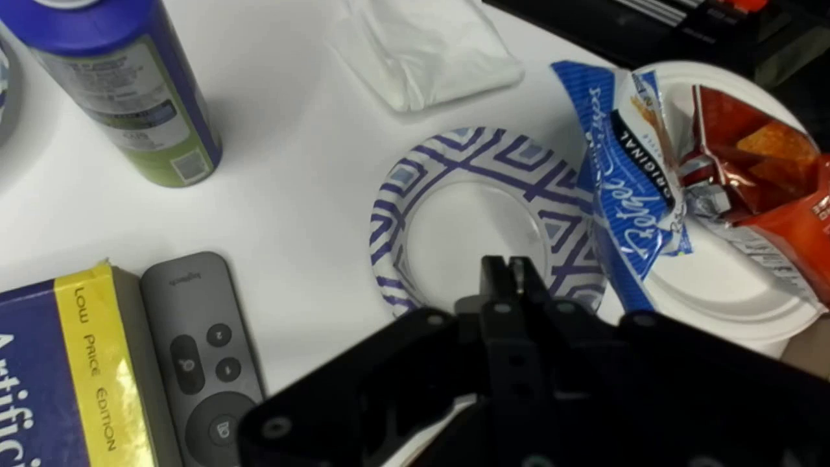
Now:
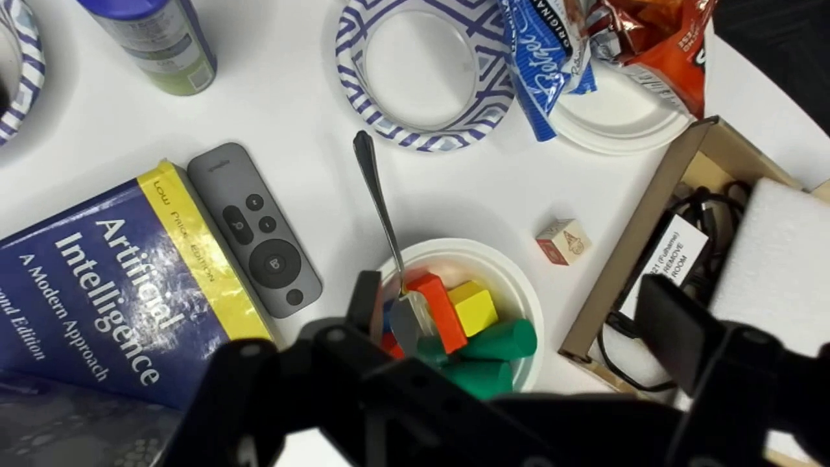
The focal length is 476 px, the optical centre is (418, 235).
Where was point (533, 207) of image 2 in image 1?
hidden
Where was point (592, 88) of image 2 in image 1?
[687, 250]
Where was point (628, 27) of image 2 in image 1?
[735, 182]
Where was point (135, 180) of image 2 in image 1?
[51, 282]
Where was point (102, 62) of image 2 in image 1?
[83, 136]
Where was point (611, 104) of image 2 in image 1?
[710, 276]
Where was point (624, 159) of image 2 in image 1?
hidden
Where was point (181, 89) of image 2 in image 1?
[164, 177]
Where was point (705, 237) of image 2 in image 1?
out of view
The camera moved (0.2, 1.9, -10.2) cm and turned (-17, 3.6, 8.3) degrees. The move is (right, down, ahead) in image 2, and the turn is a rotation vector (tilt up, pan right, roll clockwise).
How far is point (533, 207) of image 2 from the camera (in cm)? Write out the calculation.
In image 1: hidden, so can't triangulate
Depth by eye ≈ 43.3 cm
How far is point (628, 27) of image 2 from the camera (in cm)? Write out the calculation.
In image 1: (735, 182)
Lens distortion: small
Without the rotation = (735, 182) rotated by (17, -3.6, -8.3) degrees = (699, -12)
Shift in x = 699 - 628 = 71 px
Pixels from centre = 699 - 418 = 281 px
Depth = (focal length × move right - pixels from centre × move ahead) / shift = (476 × 0.2 - 281 × (-10.2)) / 71 = (95.2 - (-2866.2)) / 71 = 2961.4 / 71 = 41.7 cm
